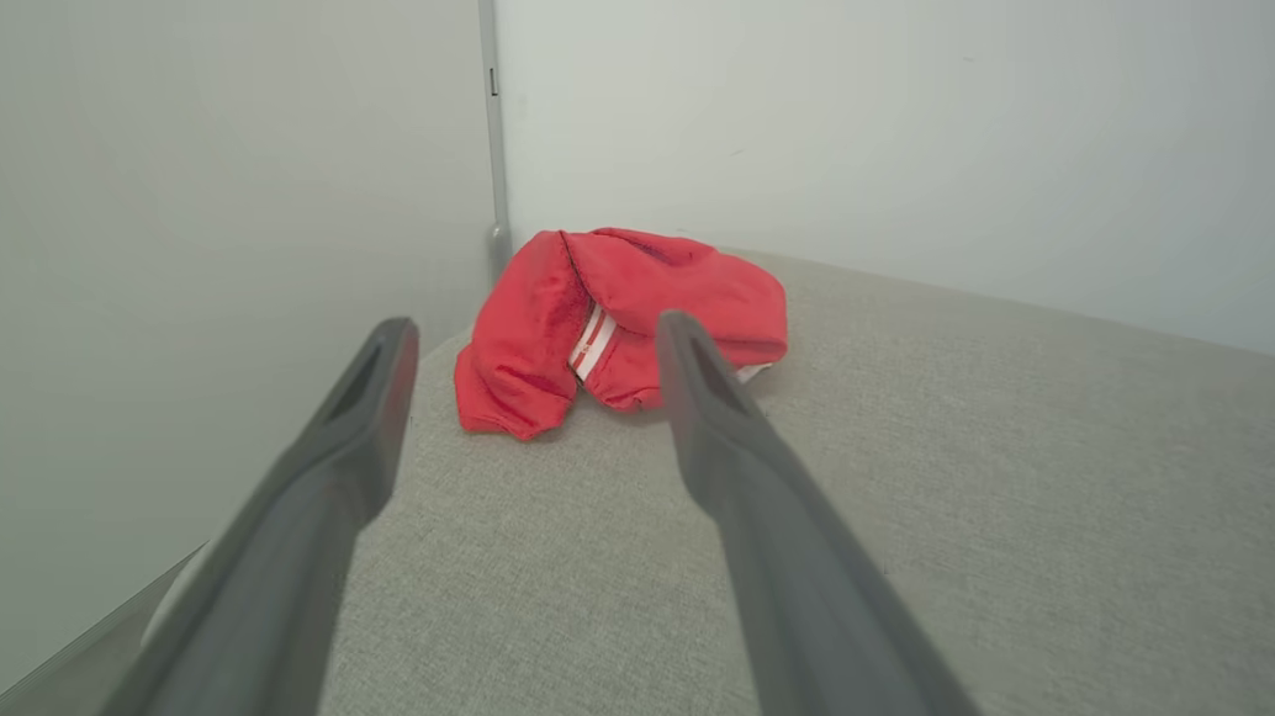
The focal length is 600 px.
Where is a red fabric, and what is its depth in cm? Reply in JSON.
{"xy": [631, 272], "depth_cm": 35.6}
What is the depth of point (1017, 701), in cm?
20.0
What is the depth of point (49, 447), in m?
0.48
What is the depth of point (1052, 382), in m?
0.35
